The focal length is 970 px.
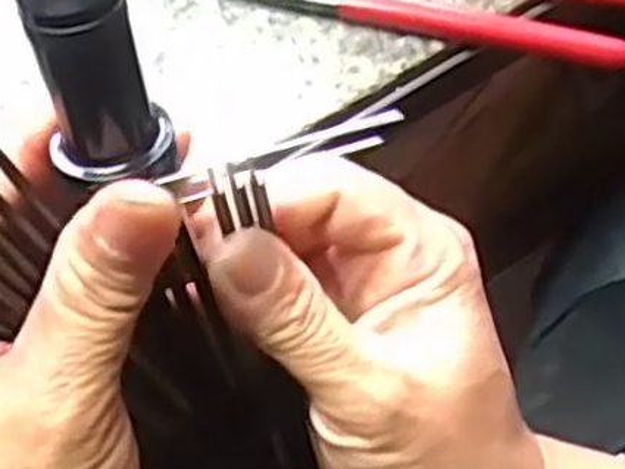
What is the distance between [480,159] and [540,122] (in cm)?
8.6

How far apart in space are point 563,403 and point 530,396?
0.018 metres

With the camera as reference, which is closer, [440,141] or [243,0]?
[243,0]

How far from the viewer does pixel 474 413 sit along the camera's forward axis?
235 mm

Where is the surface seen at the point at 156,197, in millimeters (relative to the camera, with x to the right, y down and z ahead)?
(-29, -7, 181)

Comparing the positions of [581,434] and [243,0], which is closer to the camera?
[243,0]

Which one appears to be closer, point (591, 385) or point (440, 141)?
point (591, 385)

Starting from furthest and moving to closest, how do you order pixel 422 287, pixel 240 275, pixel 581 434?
pixel 581 434, pixel 422 287, pixel 240 275

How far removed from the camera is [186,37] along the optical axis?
359mm

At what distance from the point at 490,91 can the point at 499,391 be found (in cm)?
87.9

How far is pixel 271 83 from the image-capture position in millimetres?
356

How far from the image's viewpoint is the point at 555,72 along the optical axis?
3.604 ft

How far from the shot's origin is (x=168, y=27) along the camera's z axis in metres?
0.359

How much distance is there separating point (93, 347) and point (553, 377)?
1.208 feet

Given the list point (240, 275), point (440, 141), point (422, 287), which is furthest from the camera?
point (440, 141)

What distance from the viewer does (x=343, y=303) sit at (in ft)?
0.838

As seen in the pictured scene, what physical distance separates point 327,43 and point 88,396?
201mm

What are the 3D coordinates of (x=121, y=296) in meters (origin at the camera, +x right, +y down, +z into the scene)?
(-0.038, 0.012, 0.192)

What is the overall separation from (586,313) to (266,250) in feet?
1.163

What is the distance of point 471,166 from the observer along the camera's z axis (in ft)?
3.606

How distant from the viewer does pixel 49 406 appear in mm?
186

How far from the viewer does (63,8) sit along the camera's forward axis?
0.536 feet

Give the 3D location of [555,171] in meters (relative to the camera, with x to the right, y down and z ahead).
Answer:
(0.288, -0.075, 1.141)
